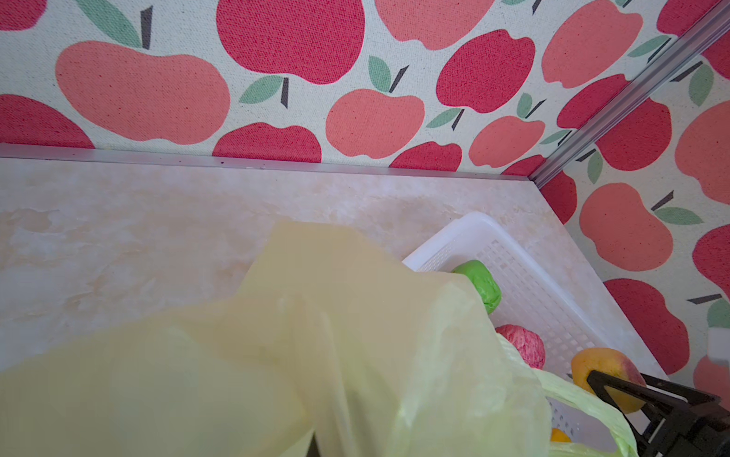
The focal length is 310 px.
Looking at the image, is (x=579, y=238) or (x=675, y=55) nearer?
(x=675, y=55)

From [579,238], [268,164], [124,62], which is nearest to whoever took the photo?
[124,62]

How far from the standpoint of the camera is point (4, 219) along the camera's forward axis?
299 millimetres

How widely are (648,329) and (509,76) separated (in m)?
0.566

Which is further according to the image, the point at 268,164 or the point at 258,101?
the point at 268,164

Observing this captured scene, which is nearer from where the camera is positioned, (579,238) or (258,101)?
(258,101)

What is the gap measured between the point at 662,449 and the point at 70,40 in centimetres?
69.4

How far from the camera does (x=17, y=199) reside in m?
0.313

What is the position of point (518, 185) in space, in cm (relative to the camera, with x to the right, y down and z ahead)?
(36.2, -9.6, 77.7)

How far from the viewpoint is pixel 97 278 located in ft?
1.015

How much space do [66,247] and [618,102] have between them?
38.60 inches

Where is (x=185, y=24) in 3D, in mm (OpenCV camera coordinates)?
(-204, -215, 335)

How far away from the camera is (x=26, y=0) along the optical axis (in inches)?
10.67

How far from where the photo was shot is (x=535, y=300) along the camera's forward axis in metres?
0.458

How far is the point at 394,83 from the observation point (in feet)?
1.633

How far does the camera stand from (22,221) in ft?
1.004

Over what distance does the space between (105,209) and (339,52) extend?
352 millimetres

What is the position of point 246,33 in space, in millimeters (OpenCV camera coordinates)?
(-144, -220, 365)

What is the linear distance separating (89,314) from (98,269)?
4.8 centimetres

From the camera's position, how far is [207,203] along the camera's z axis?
40.9 cm

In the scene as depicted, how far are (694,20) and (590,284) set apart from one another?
47.2 cm

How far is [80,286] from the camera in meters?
0.300

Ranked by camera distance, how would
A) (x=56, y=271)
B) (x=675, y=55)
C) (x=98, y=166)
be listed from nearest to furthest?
(x=56, y=271)
(x=98, y=166)
(x=675, y=55)
